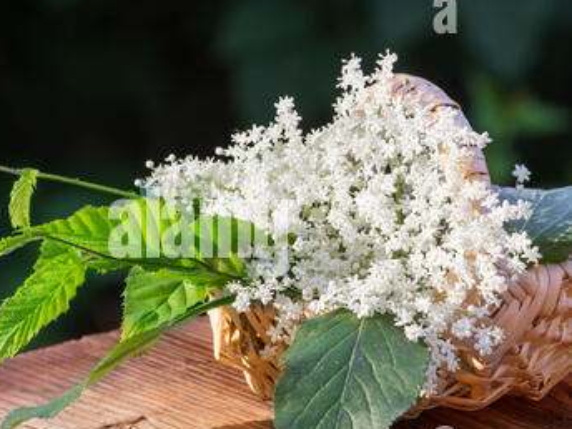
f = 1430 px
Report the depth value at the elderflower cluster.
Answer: 62.7 cm from the camera.
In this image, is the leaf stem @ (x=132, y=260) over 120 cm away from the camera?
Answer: no
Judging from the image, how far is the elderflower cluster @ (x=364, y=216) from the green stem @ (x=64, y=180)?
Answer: Roughly 13.4 cm in a straight line.
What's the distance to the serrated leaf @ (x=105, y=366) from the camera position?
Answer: Estimated at 63.3 cm.
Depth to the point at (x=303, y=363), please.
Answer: That's 61.0 cm.
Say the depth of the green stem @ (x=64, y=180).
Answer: About 63.6 cm from the camera.
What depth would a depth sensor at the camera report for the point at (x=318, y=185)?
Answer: Close to 63.3 cm.
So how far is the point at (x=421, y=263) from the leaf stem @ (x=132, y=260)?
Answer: Roughly 12.5 cm.
